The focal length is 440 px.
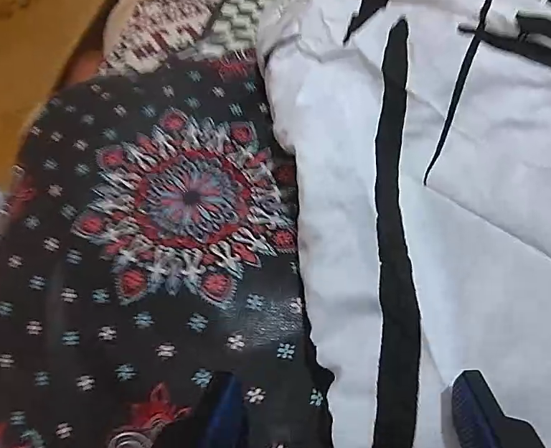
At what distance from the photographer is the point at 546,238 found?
12.0 centimetres

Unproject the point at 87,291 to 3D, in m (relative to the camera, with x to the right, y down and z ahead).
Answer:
(-0.081, 0.026, 0.174)

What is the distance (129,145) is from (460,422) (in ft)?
0.617

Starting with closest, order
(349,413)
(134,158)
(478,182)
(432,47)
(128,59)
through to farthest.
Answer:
1. (349,413)
2. (478,182)
3. (432,47)
4. (134,158)
5. (128,59)

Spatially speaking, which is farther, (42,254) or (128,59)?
(128,59)

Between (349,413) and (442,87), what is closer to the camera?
(349,413)

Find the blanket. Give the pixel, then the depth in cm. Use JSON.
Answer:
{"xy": [173, 210], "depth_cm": 19.2}

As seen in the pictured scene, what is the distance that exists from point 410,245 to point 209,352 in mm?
82

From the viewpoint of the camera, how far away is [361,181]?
16.0cm

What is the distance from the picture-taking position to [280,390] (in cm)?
14.5

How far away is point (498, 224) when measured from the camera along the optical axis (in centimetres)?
13.4

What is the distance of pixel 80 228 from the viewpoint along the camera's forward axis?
7.40 inches

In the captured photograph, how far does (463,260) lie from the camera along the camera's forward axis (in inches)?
5.32

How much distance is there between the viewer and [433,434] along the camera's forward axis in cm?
10.1

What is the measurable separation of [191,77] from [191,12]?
0.148 m

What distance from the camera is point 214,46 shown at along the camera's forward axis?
0.955 ft

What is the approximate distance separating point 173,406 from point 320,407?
0.174ft

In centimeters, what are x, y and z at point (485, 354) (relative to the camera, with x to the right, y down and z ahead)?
(6.0, 3.7, 11.2)

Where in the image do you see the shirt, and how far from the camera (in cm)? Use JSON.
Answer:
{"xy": [525, 210], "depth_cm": 13.0}
